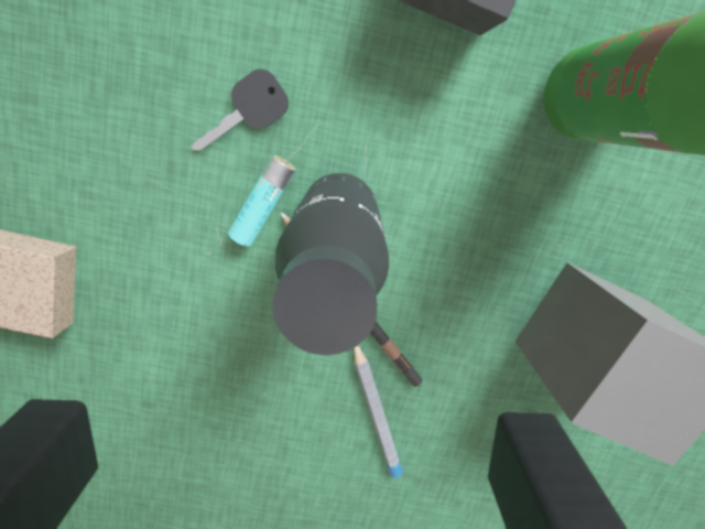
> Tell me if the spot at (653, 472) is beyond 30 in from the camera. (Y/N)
N
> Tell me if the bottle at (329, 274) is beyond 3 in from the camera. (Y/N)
Y
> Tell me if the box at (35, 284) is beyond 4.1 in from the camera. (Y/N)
Y
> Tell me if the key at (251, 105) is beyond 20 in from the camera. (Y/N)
N
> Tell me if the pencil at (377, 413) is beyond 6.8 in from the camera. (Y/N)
Y
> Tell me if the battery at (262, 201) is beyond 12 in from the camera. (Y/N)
N
